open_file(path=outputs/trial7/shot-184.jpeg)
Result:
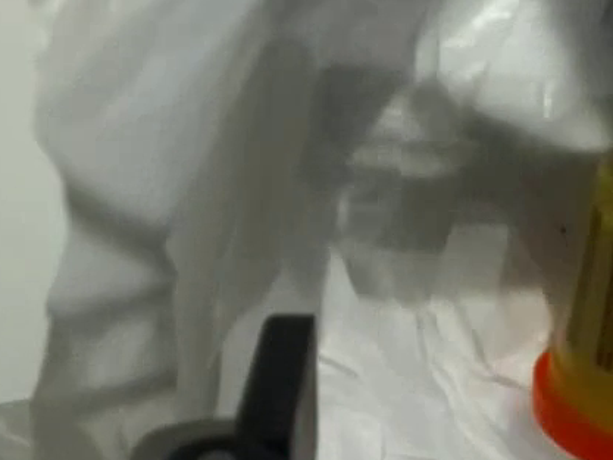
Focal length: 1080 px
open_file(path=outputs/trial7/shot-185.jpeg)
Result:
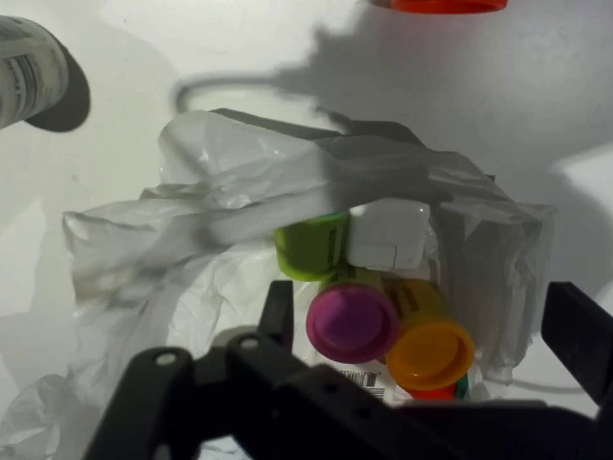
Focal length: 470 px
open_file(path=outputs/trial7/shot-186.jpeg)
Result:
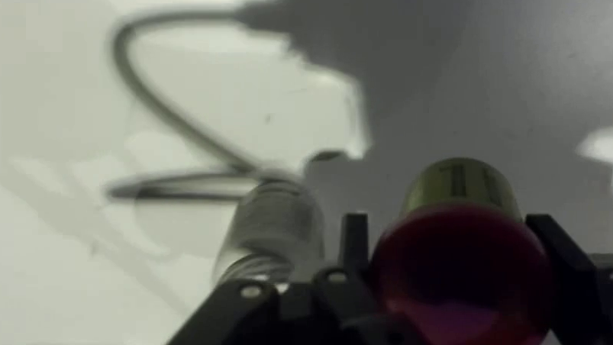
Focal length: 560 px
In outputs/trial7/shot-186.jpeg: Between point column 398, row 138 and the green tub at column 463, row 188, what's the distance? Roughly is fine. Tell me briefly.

Close to 0.11 metres.

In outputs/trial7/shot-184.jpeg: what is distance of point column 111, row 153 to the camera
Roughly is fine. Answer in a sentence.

Point column 111, row 153 sits about 0.12 metres away.

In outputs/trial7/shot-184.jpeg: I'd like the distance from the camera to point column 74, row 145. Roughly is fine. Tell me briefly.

Depth: 0.12 metres.

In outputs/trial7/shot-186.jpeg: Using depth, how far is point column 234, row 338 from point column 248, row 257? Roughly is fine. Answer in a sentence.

That's roughly 0.11 metres.

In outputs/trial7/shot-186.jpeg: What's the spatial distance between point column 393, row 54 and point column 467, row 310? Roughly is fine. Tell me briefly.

Somewhere around 0.14 metres.

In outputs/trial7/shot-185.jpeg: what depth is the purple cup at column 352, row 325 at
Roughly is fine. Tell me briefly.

Close to 0.26 metres.

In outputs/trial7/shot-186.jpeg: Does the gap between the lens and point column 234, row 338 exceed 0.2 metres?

No

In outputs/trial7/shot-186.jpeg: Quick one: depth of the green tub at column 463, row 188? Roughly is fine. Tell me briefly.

Approximately 0.16 metres.

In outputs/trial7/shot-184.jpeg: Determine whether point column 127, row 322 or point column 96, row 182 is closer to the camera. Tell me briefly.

Point column 96, row 182, I think.

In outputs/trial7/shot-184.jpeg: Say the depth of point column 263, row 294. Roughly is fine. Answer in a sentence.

I'd estimate 0.24 metres.

